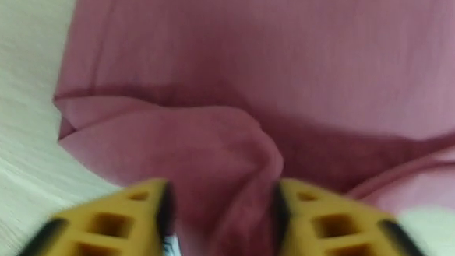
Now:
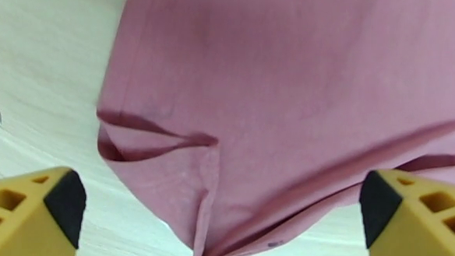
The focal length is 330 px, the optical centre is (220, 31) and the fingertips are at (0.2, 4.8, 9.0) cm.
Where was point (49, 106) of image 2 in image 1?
out of view
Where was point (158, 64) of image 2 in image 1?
[148, 18]
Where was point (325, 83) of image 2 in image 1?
[407, 53]
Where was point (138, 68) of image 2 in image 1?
[117, 24]
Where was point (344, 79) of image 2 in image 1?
[431, 48]
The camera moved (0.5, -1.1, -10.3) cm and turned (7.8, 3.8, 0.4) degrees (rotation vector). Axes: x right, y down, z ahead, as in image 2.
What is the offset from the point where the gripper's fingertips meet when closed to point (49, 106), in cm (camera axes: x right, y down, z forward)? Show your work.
Same point in image 1: out of view, so can't triangulate
Depth by eye ≈ 23.5 cm
Right of the camera ≈ -14.0 cm
Down from the camera ≈ 6.1 cm
Offset = (right, down, depth) − fingertips = (-14.0, 6.1, 23.5) − (0.2, 4.8, 9.0) = (-14.2, 1.3, 14.5) cm
Is that point where the fingertips would close? no
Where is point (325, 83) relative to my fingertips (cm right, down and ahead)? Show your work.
Same point in image 1: (407, 53)
Lens distortion: too large to triangulate
Depth by eye ≈ 26.7 cm
Right of the camera ≈ 8.9 cm
Down from the camera ≈ 4.4 cm
Offset = (right, down, depth) − fingertips = (8.9, 4.4, 26.7) − (0.2, 4.8, 9.0) = (8.7, -0.4, 17.7) cm
Is that point where the fingertips would close? no
